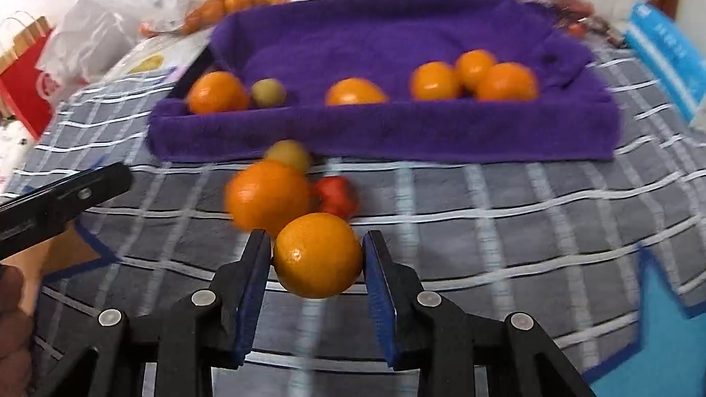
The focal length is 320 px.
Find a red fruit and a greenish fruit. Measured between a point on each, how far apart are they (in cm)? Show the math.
Red fruit: pixel (336, 197), depth ≈ 15.3 cm
Greenish fruit: pixel (268, 93), depth ≈ 22.5 cm
Gap across the image ≈ 8.0 cm
Depth gap = 22.5 - 15.3 = 7.2 cm
Straight-line distance = sqrt(gap across the image^2 + depth gap^2) = sqrt(8.0^2 + 7.2^2) = 10.8 cm
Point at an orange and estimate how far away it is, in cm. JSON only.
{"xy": [318, 254], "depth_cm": 10.0}
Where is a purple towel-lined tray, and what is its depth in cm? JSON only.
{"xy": [383, 138], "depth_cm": 17.6}
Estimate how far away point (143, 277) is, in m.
0.150
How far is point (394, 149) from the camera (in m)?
0.179
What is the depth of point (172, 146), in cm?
20.8
